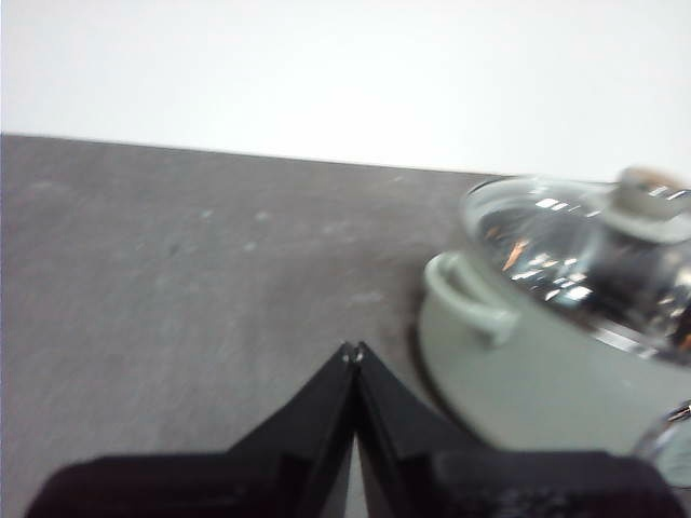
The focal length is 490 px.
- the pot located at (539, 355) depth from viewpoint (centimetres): 29.4
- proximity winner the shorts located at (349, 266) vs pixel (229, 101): not in this picture
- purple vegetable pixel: can't see any purple vegetable
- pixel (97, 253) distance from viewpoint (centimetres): 48.2
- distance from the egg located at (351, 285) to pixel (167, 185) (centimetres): no egg visible
